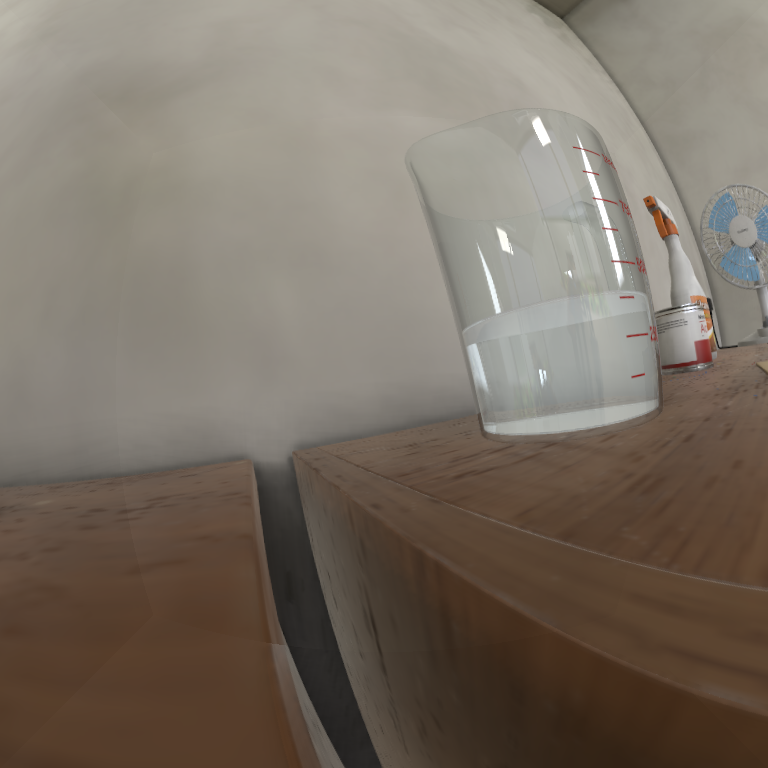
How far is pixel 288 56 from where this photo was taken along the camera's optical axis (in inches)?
10.68

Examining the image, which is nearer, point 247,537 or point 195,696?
point 195,696

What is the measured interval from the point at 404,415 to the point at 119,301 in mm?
251

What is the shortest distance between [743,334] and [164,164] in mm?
1517

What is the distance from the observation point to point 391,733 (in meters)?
0.121

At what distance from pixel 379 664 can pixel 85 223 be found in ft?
1.201

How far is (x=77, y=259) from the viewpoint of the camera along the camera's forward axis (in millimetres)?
186

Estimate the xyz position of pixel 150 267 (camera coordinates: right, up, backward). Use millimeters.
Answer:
(-183, 91, -213)

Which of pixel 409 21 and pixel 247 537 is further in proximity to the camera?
pixel 409 21

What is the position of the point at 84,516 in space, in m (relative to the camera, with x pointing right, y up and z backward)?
(-0.115, -0.051, -0.088)

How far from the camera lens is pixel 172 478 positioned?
0.169 m

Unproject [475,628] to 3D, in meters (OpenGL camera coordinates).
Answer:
(0.015, -0.039, -0.043)

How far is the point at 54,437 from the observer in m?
0.171

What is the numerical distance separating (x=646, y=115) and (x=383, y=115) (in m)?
1.414

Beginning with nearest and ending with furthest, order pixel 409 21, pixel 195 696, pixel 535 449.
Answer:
pixel 195 696 → pixel 535 449 → pixel 409 21

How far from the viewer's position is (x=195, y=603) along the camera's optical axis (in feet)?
0.138

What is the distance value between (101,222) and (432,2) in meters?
0.828

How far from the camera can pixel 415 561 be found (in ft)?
0.203

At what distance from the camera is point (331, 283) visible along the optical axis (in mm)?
269

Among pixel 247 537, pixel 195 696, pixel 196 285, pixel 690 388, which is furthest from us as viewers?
pixel 196 285

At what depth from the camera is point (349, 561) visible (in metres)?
0.119

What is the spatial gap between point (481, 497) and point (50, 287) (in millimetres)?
329

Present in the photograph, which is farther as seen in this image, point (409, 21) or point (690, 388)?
point (409, 21)
